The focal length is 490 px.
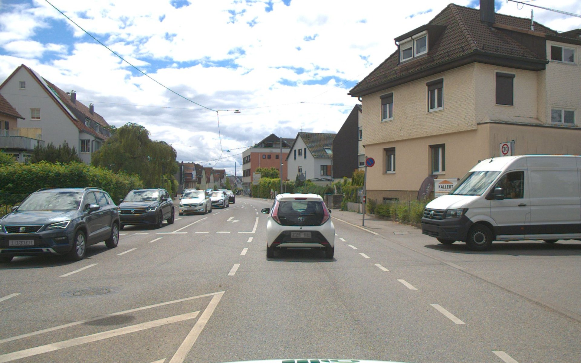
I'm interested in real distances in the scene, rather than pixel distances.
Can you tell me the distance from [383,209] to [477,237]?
11.6 m

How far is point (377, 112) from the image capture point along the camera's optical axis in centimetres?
2781

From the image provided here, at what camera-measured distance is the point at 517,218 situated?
13.2 m

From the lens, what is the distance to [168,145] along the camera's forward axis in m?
43.5

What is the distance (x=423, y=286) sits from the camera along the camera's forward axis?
7.84 m

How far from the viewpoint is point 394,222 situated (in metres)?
22.2

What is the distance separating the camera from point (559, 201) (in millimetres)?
13431

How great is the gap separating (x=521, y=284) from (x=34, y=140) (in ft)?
130

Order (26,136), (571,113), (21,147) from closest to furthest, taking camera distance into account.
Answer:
(571,113) → (21,147) → (26,136)

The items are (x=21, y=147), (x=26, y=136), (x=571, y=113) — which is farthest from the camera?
(x=26, y=136)

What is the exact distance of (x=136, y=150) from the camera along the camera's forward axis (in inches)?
1785

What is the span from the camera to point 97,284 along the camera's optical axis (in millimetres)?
7702

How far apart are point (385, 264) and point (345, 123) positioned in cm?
4634

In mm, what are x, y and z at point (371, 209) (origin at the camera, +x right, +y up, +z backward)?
(4386, -1718, -28101)

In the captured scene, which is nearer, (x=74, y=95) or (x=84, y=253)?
(x=84, y=253)

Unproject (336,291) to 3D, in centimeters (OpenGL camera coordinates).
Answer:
(61, -160, -729)

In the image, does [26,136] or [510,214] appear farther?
[26,136]

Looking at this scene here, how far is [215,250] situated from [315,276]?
466cm

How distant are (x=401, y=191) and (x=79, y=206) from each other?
17893 millimetres

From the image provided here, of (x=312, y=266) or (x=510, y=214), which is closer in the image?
(x=312, y=266)

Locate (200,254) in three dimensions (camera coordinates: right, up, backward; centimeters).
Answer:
(-223, -170, -1149)

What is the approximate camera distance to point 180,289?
732 cm

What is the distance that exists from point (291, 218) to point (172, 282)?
142 inches
